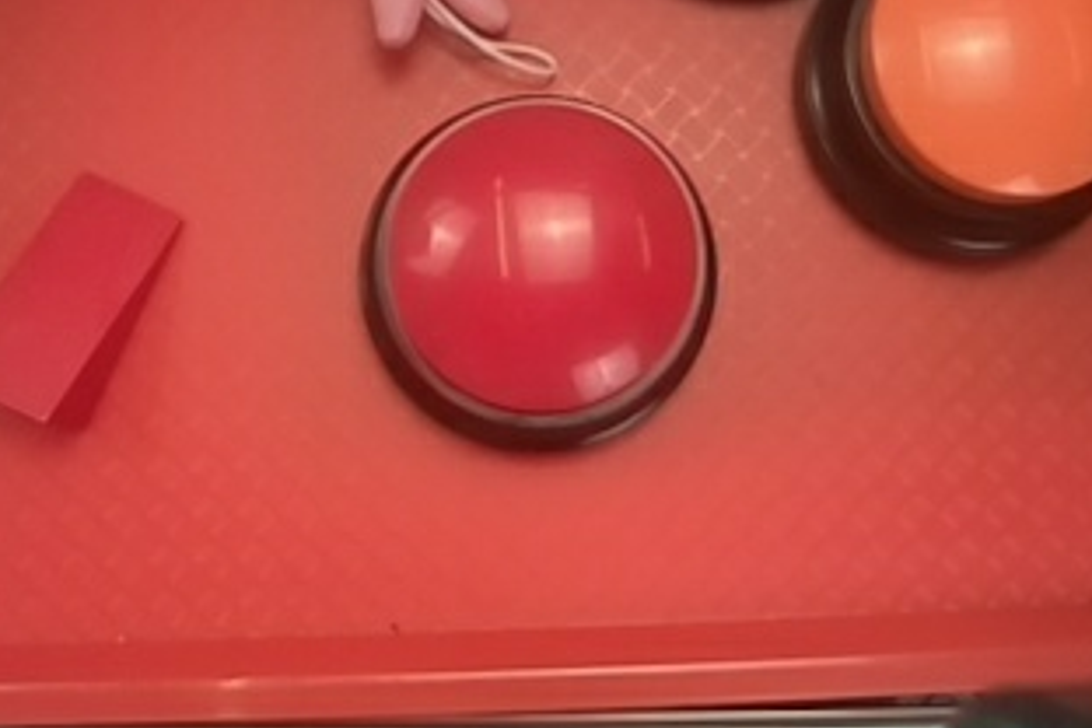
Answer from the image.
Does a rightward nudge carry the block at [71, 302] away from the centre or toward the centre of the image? toward the centre
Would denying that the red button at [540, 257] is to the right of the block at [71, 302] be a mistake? yes
